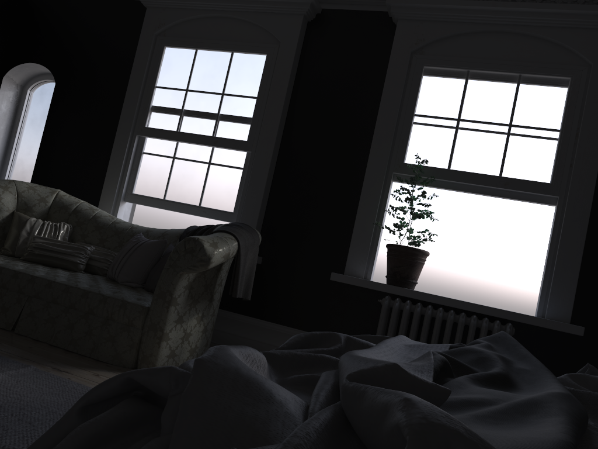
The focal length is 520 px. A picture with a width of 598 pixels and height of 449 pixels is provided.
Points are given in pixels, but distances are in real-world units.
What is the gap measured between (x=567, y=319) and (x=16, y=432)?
378 centimetres

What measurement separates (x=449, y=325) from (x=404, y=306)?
1.24 feet

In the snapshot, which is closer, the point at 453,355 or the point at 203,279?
the point at 453,355

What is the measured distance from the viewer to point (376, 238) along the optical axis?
460 cm

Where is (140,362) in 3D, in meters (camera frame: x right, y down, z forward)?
(-1.04, 0.84, 3.39)

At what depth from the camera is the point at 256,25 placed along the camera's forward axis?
17.3 ft

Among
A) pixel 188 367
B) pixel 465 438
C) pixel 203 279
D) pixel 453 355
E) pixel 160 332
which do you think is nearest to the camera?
pixel 465 438

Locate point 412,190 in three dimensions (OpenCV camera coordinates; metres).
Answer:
(0.99, -0.38, 4.53)

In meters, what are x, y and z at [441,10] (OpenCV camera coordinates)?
(1.26, -1.99, 4.59)

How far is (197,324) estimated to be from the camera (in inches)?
148

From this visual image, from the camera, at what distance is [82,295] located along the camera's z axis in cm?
361

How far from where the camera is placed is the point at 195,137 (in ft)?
17.4

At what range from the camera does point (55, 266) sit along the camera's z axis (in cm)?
434

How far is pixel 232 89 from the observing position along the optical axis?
527 centimetres

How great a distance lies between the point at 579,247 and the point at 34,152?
20.2ft

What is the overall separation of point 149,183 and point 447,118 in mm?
3072

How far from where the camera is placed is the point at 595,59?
422 cm

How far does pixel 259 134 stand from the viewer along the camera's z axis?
5.11m

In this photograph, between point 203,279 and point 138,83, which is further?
point 138,83

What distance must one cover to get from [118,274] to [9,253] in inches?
42.2

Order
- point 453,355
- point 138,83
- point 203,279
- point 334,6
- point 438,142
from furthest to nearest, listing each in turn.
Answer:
point 138,83, point 334,6, point 438,142, point 203,279, point 453,355

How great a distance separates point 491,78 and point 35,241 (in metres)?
4.16
